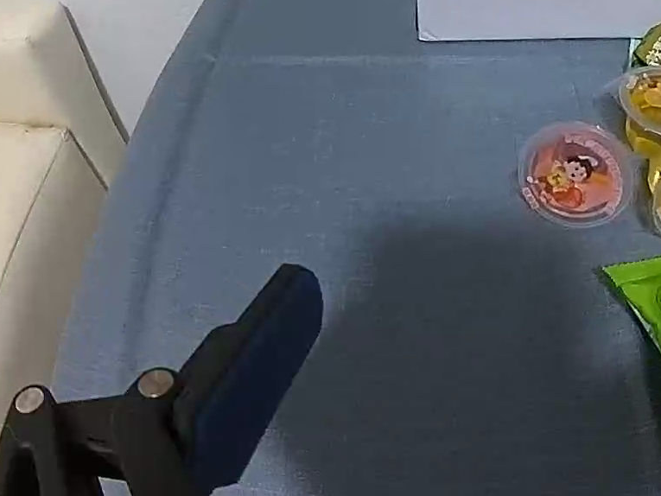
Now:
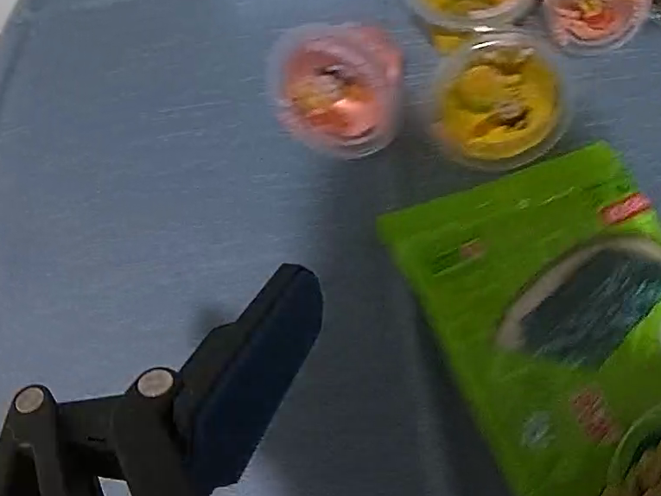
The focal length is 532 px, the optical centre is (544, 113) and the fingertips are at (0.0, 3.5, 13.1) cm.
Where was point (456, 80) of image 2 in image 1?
out of view
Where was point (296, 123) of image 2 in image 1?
[537, 196]
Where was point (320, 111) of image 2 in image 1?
[562, 189]
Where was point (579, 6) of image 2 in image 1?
out of view
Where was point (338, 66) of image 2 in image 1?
[588, 156]
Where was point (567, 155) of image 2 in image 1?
out of view
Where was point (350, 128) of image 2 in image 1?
[582, 204]
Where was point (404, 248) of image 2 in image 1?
[635, 290]
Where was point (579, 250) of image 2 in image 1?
out of view
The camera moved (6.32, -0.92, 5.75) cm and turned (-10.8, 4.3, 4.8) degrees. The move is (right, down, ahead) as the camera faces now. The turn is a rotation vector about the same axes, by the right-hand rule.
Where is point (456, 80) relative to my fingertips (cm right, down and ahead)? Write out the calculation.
Match in image 1: out of view, so can't triangulate
Depth ~ 15.1 cm
Right of the camera = (x - centre x) * depth / focal length = (456 - 544) * 15.1 / 532 = -2.5 cm
Down from the camera = (y - centre y) * depth / focal length = (80 - 113) * 15.1 / 532 = -0.9 cm
From the fingertips = (right, down, depth) - fingertips = (-2.5, -0.9, 15.1) - (0.0, 3.5, 13.1) = (-2.5, -4.4, 2.0) cm
Would the fingertips close on that exact spot? no
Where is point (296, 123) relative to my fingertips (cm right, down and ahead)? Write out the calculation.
Match in image 1: (537, 196)
Lens distortion: too large to triangulate
Depth ~ 16.3 cm
Right of the camera ~ -8.2 cm
Down from the camera ~ 0.3 cm
From the fingertips = (right, down, depth) - fingertips = (-8.2, 0.3, 16.3) - (0.0, 3.5, 13.1) = (-8.2, -3.2, 3.2) cm
Would the fingertips close on that exact spot? no
